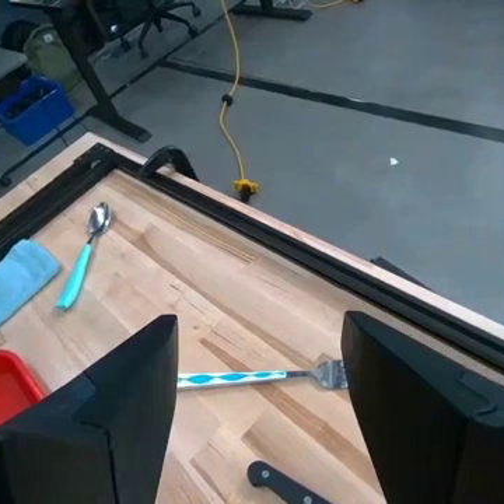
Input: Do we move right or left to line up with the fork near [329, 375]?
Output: Right
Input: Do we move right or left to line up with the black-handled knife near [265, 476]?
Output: Right
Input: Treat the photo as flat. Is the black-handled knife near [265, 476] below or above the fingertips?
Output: Below
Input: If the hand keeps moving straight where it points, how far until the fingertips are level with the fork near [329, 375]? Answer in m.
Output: 0.260 meters
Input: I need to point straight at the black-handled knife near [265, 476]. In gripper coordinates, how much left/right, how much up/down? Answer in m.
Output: 0.031 meters to the right, then 0.258 meters down
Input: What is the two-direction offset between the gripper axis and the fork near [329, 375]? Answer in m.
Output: 0.095 meters to the right, then 0.200 meters down
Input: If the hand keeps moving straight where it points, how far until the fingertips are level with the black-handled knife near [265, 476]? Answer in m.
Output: 0.198 meters
